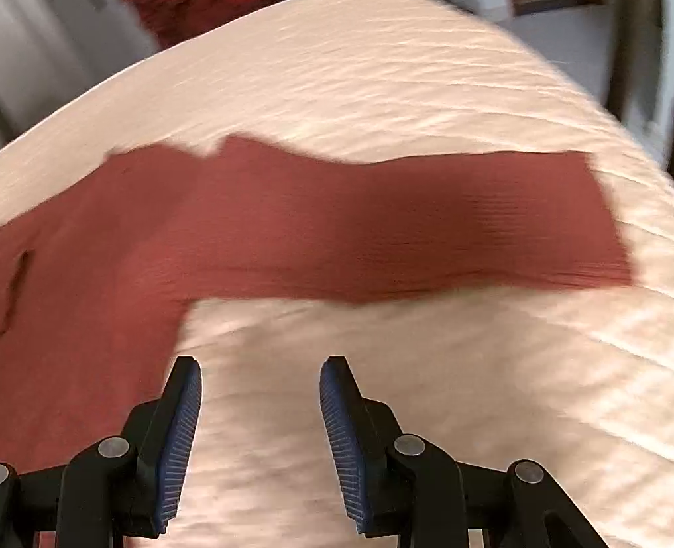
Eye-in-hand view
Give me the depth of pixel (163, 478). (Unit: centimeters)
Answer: 6.8 cm.
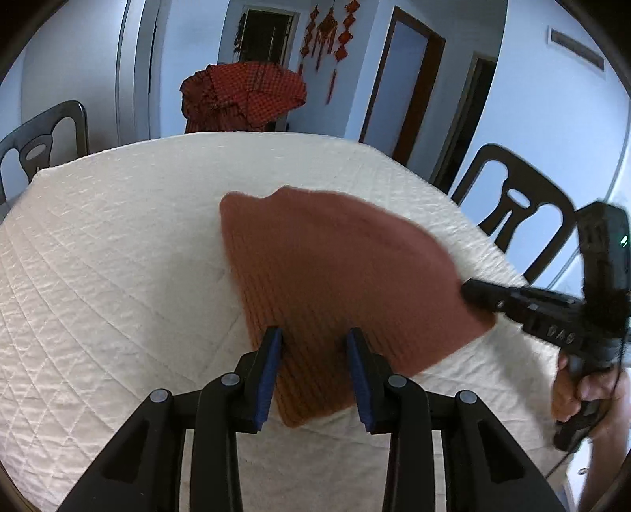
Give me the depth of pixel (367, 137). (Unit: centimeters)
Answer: 251.2 cm.
